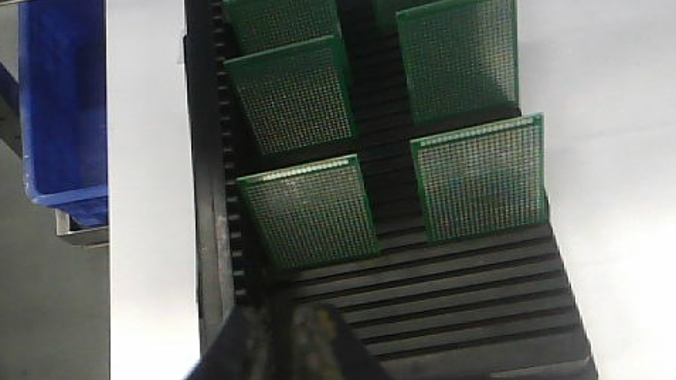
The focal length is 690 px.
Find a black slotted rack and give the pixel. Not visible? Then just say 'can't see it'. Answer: [447, 297]
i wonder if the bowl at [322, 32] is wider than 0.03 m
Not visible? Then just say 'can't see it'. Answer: can't see it
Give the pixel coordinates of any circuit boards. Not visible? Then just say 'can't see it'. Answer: [308, 211]
